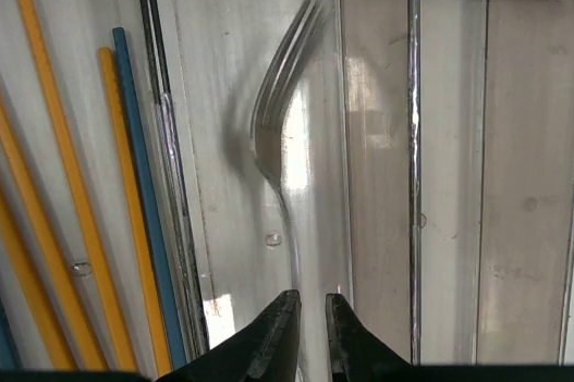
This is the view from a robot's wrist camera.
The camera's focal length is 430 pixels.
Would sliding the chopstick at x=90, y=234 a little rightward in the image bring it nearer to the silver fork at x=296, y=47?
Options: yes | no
yes
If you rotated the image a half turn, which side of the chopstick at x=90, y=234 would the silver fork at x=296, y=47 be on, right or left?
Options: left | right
left
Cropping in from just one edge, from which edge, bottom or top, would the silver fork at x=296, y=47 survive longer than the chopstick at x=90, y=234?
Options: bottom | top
bottom
